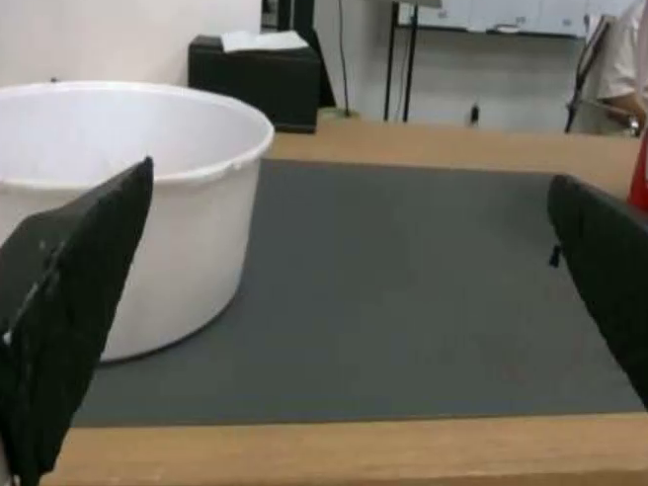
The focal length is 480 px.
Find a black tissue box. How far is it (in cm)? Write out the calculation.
Location: (278, 80)
Edge pixels: (188, 77), (319, 92)
Size in the image = √((319 - 188)² + (92 - 77)²) = 132 px
Physical size ≈ 19.7 cm
Depth = focal length × physical size / size in the image = 480 × 19.7 / 132 = 71.6 cm
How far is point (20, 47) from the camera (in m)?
0.792
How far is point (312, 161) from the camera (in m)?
0.638
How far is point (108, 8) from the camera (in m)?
0.797
